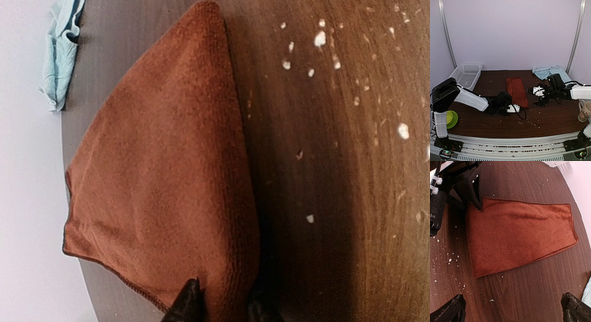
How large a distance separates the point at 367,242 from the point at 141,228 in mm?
119

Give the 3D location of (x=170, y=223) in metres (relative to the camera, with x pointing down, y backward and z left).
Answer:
(0.031, -0.112, 0.022)

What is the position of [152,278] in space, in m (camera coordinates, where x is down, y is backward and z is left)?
(0.074, -0.130, 0.039)

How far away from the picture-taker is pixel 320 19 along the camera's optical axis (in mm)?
65

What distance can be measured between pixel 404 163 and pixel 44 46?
635 mm

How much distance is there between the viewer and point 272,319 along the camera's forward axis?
0.059m

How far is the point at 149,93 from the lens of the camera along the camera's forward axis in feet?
0.390

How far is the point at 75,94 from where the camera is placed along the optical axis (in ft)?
1.048

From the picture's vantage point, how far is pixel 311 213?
73 millimetres

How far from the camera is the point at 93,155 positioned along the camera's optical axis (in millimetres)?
185

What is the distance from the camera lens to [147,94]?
0.120 m

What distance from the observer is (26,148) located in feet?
1.238

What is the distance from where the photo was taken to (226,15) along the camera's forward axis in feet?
0.310

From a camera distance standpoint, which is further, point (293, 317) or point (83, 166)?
point (83, 166)

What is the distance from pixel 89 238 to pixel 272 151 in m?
0.226

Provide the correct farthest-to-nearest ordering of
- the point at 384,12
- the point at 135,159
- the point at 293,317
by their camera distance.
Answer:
the point at 135,159 > the point at 293,317 > the point at 384,12

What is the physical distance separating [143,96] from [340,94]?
101mm

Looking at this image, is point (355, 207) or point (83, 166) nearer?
point (355, 207)

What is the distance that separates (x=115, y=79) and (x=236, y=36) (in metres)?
0.140

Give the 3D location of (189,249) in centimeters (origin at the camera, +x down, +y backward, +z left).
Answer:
(4.2, -10.4, 1.2)

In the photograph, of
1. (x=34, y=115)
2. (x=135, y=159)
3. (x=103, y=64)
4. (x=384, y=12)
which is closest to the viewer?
(x=384, y=12)

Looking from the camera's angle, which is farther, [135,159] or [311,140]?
[135,159]

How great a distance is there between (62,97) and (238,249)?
1.488ft
